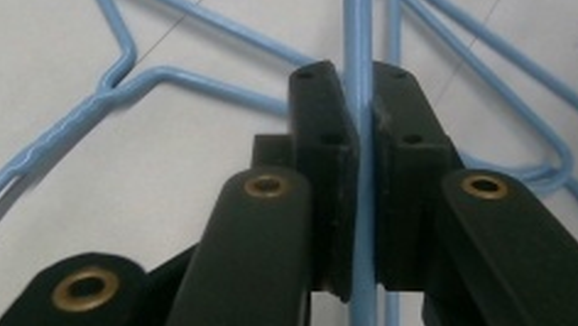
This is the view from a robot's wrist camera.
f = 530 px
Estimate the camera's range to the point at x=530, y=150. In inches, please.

Maybe 7.6 in.

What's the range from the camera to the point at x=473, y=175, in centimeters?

The depth is 8.2 cm.

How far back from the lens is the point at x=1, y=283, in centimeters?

About 14.7 cm.

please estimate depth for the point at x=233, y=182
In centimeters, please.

8.2 cm, roughly.

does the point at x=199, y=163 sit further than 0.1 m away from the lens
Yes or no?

Yes

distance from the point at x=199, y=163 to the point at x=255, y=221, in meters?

About 0.100 m apart.

